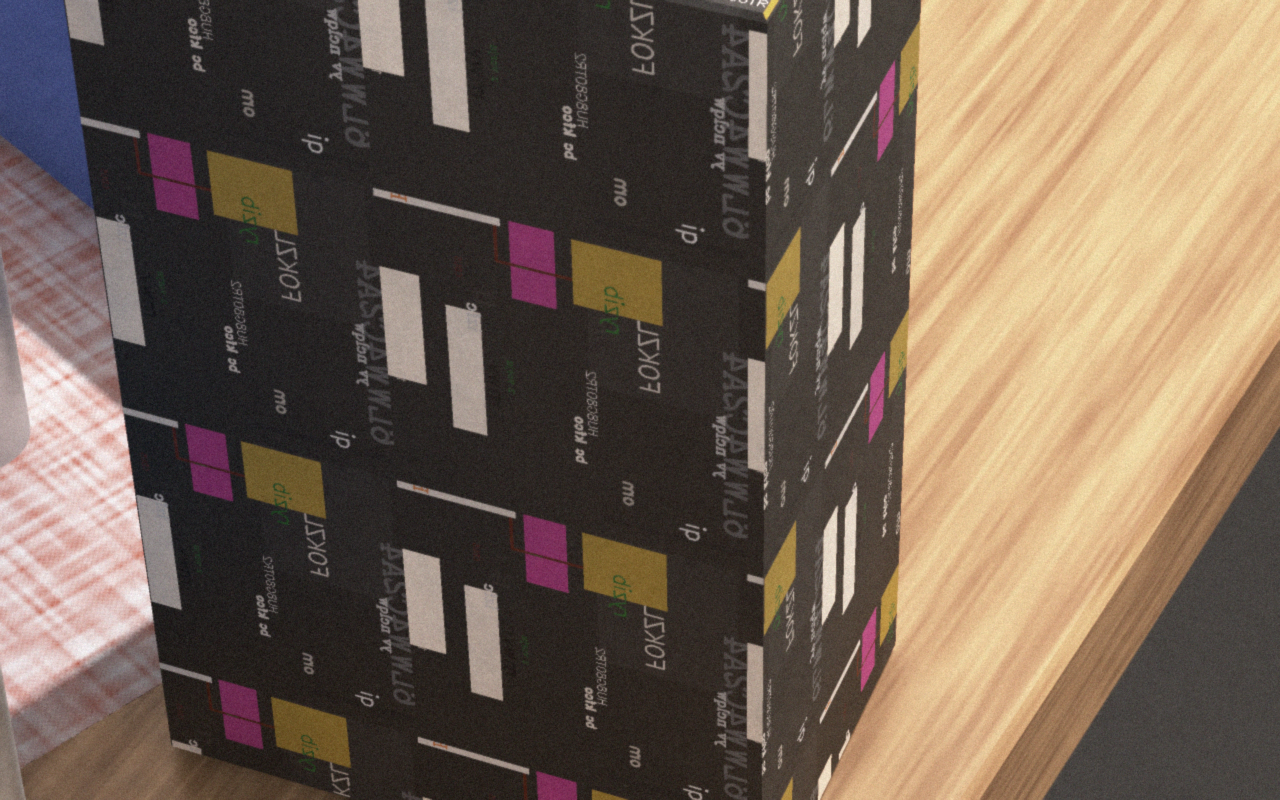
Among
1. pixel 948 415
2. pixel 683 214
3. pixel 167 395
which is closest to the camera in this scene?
pixel 683 214

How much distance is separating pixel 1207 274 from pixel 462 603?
0.615 feet

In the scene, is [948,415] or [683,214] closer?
[683,214]

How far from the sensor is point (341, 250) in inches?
19.98

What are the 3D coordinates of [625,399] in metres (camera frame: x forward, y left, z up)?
(0.505, 0.002, 0.000)

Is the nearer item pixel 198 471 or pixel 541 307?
pixel 541 307

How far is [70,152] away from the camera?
0.69 metres

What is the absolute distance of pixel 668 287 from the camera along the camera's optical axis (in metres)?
0.49

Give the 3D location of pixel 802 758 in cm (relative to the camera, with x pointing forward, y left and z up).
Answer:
(56.4, -2.4, -5.3)

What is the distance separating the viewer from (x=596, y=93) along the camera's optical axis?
0.47m

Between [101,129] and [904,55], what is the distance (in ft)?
0.36

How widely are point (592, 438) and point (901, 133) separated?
62 mm

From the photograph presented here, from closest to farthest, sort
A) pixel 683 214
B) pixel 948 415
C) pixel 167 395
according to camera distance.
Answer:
pixel 683 214
pixel 167 395
pixel 948 415

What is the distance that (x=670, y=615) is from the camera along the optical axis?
52.9cm

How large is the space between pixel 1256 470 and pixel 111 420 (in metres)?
1.37

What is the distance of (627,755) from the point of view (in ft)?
1.81

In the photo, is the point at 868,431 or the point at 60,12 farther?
the point at 60,12

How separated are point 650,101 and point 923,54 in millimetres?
260

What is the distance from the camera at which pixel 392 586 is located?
1.796 ft

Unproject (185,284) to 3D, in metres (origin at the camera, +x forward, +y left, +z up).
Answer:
(0.523, 0.062, 0.016)

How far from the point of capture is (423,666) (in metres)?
0.56

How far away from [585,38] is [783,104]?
0.03 metres

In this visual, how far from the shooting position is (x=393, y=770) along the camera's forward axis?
575 millimetres
